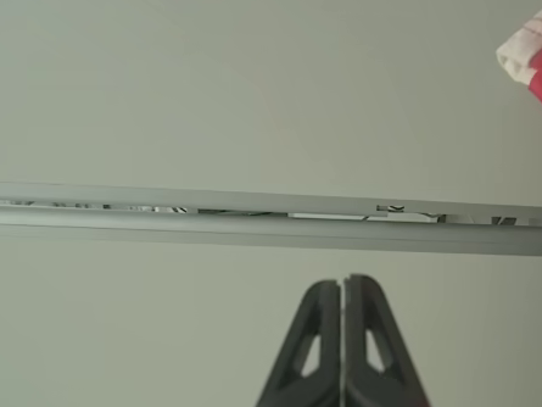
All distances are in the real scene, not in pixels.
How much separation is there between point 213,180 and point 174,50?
6.57 inches

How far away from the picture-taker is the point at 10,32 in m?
0.723

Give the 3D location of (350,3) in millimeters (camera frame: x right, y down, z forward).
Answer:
(84, -213, 642)

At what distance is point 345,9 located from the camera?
64.7cm

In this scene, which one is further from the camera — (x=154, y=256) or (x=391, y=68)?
(x=154, y=256)

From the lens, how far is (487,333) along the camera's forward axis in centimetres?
82.9

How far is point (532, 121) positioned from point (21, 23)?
58.9cm

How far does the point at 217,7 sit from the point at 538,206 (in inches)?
17.76

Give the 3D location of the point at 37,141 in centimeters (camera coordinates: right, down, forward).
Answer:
(-29.0, -7.7, 79.0)

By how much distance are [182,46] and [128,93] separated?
0.091m

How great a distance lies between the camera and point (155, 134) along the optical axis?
0.760m

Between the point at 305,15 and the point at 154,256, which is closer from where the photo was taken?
the point at 305,15

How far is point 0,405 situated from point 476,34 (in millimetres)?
952

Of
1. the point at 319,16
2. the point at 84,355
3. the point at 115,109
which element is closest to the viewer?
the point at 319,16

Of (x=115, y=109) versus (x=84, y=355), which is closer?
(x=115, y=109)

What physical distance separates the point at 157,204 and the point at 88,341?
0.923 ft

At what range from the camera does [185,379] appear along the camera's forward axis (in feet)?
3.125

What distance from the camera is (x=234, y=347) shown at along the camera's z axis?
905 millimetres

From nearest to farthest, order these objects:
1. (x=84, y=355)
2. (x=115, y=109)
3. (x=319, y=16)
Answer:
(x=319, y=16) < (x=115, y=109) < (x=84, y=355)

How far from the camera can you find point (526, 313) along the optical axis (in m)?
0.805

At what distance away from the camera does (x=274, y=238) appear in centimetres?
80.0

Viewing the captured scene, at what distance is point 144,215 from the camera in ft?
2.699

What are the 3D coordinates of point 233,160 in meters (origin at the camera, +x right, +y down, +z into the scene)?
(-0.047, -0.055, 0.762)
